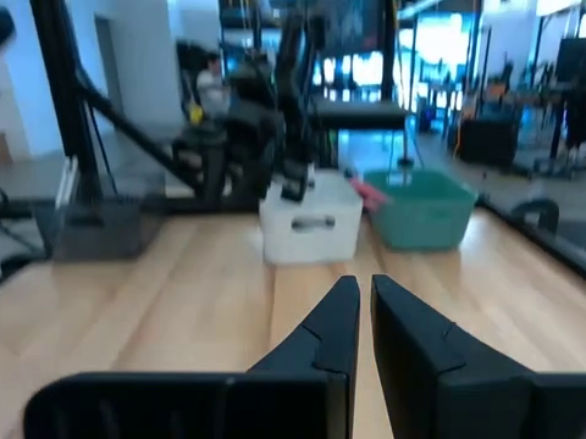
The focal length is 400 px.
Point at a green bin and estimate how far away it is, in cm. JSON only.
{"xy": [421, 220], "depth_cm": 54.8}
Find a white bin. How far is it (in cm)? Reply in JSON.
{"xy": [310, 229], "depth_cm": 51.2}
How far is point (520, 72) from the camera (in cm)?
467.6
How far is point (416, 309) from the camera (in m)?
0.08
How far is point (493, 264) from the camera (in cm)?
54.2
